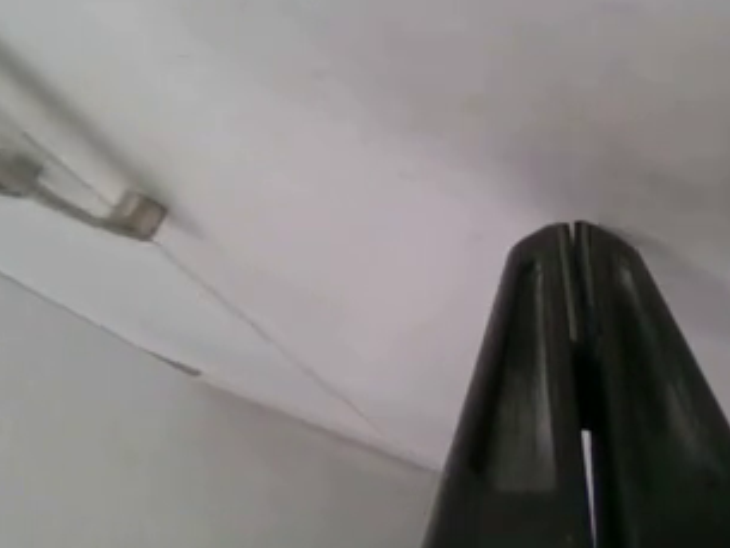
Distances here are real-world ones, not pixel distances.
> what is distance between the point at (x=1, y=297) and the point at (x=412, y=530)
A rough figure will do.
24 inches
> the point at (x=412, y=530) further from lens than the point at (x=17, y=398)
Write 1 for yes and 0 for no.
0
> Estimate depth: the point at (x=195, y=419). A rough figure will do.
40 inches
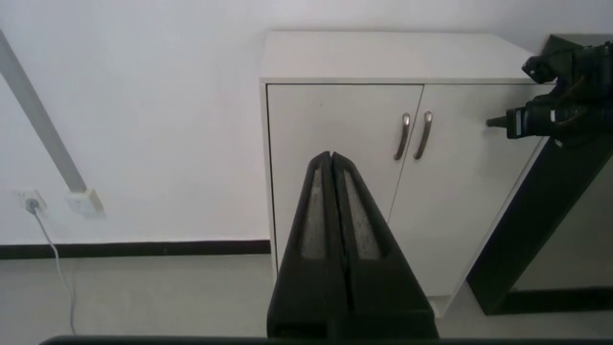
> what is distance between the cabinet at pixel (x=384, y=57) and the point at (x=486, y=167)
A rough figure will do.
11 inches
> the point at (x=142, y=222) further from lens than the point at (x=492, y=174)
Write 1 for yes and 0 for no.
1
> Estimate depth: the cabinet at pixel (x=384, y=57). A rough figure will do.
20 inches
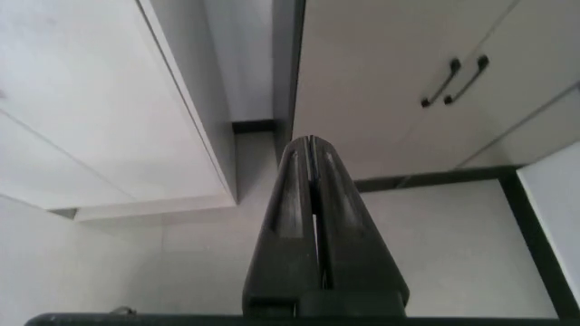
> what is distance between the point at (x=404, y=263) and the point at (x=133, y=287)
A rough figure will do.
38 inches
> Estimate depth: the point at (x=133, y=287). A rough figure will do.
40 inches
